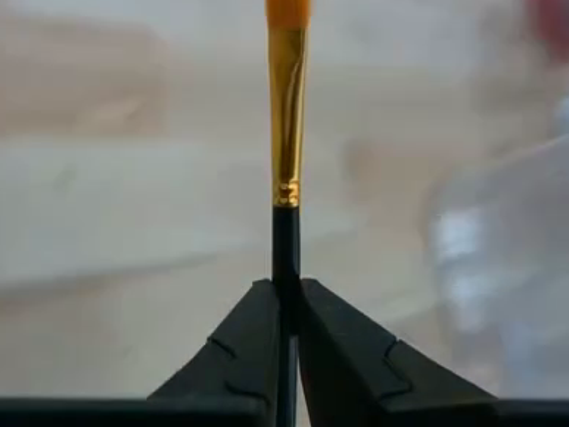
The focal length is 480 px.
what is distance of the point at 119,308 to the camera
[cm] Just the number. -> 15.8
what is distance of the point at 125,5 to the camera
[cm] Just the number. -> 17.0
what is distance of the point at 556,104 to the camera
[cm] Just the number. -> 37.1
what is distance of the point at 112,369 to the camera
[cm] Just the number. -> 15.4
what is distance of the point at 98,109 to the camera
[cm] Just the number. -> 16.0
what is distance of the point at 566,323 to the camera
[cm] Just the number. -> 34.5
